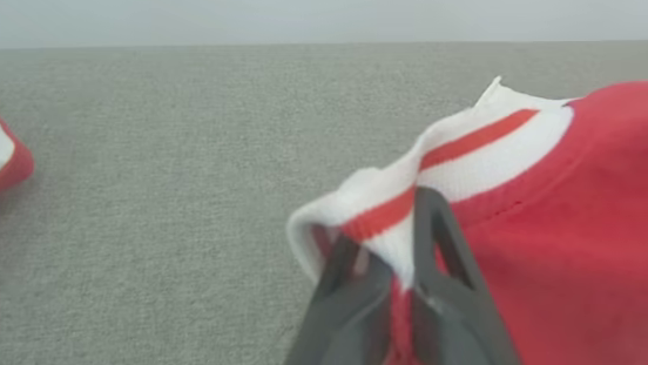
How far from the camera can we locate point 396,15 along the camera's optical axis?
22.59 inches

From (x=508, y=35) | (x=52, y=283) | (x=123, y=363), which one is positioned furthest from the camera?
(x=508, y=35)

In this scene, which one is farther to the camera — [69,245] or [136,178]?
[136,178]

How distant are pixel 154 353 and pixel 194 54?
0.761 feet

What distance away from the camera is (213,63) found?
1.188 ft

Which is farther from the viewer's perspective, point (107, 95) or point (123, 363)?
point (107, 95)

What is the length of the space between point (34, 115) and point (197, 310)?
0.536 ft

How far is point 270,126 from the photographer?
0.970 feet

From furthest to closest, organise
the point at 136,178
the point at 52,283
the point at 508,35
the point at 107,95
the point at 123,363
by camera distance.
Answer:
the point at 508,35
the point at 107,95
the point at 136,178
the point at 52,283
the point at 123,363

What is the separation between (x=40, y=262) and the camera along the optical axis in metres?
0.220

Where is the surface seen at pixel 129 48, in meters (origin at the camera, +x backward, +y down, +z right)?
(-0.381, -0.087, -0.125)

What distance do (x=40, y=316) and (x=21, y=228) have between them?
0.048 meters

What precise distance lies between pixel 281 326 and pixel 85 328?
2.57 inches

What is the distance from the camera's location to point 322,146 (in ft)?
0.925

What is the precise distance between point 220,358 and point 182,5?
42.5 cm

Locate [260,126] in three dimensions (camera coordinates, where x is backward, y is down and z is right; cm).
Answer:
(-29.5, -2.9, -3.2)

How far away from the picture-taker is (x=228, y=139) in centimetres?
28.6

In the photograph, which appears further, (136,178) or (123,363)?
(136,178)

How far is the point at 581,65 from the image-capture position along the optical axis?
38.2cm

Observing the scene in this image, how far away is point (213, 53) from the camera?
37.6cm

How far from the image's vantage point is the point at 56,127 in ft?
0.962

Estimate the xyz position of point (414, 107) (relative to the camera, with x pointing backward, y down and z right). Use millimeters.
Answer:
(-317, -43, 51)

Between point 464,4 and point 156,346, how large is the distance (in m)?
0.495
